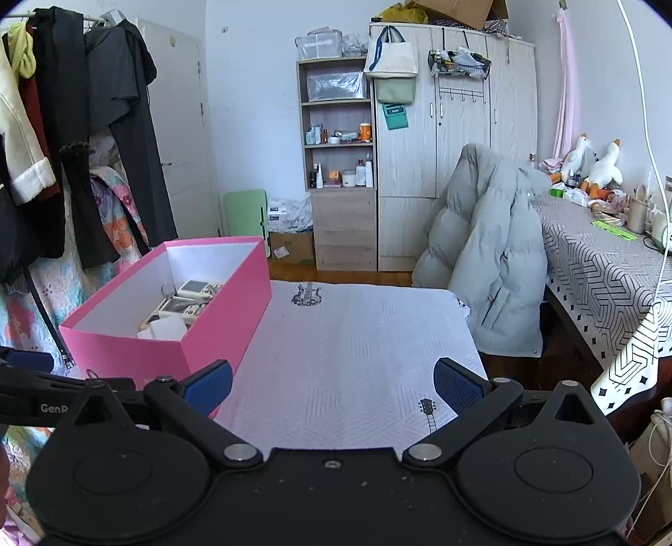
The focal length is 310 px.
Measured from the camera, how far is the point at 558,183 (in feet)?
4.013

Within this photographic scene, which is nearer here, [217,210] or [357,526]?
[357,526]

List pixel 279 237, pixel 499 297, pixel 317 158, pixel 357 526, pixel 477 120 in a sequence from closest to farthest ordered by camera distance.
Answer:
pixel 357 526 < pixel 499 297 < pixel 477 120 < pixel 317 158 < pixel 279 237

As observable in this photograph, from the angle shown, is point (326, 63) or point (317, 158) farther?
point (317, 158)

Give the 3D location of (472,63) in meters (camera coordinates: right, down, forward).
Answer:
(0.834, -1.352, 1.327)

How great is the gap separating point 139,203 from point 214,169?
1552 mm

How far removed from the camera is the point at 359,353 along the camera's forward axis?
15.84 inches

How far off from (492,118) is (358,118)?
0.938 m

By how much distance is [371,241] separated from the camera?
2.189 meters

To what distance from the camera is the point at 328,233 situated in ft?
7.265

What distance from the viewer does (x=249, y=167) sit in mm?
2343

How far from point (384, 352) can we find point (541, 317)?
77.3cm

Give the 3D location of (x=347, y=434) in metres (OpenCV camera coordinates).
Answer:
(0.016, 0.140, 0.288)

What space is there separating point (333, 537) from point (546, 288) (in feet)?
3.417

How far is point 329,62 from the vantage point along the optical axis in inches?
64.93

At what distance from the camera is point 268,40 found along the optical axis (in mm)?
1773

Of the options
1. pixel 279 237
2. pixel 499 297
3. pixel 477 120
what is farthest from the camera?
pixel 279 237

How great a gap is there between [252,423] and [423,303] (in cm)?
33.6

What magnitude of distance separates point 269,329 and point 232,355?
0.313 feet

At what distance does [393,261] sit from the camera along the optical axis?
2234 mm

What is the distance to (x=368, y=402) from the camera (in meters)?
0.325

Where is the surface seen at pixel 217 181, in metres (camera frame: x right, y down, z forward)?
(-0.970, -0.958, 2.430)

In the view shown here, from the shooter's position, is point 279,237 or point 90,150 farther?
point 279,237
